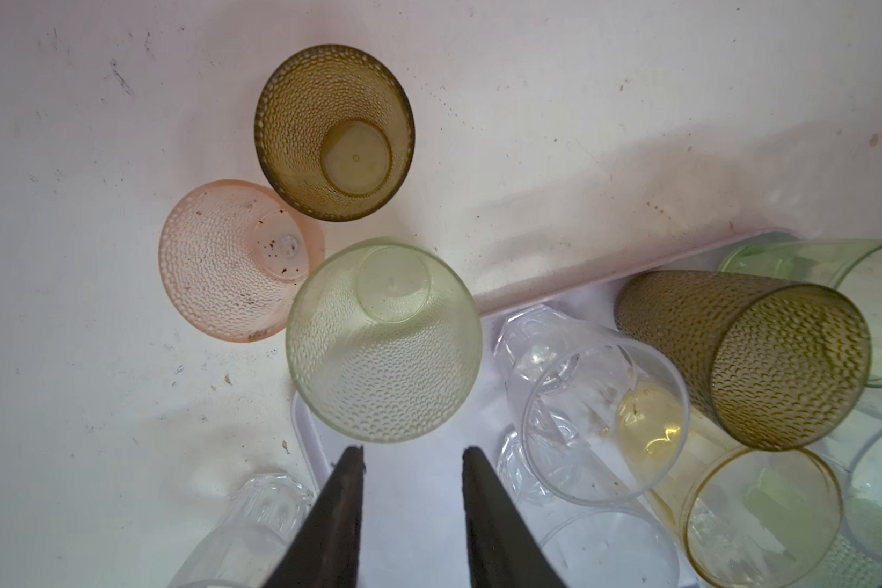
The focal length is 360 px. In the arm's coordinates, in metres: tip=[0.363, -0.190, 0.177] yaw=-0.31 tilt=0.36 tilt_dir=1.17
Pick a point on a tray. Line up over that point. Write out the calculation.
Tray: pixel (415, 536)
Where the gripper would land: (400, 315)
Error right in the picture: about 0.010 m
Error up in the picture: about -0.168 m
Picture right, in the arm's axes = (cos(yaw), sin(yaw)) = (cos(-0.31), sin(-0.31)) = (0.952, -0.305)
Picture up, in the arm's axes = (-sin(yaw), cos(yaw)) = (0.305, 0.952)
Move = error right * picture right + error up * picture up = 0.010 * (0.952, -0.305) + (-0.168) * (0.305, 0.952) = (-0.042, -0.163) m
Goal = tip + move = (0.363, -0.190) + (-0.042, -0.163) = (0.321, -0.353) m
Distance to move = sqrt((-0.042)^2 + (-0.163)^2) = 0.168 m
Lined up before moving (within 0.02 m)? 0.168 >= 0.02, so no
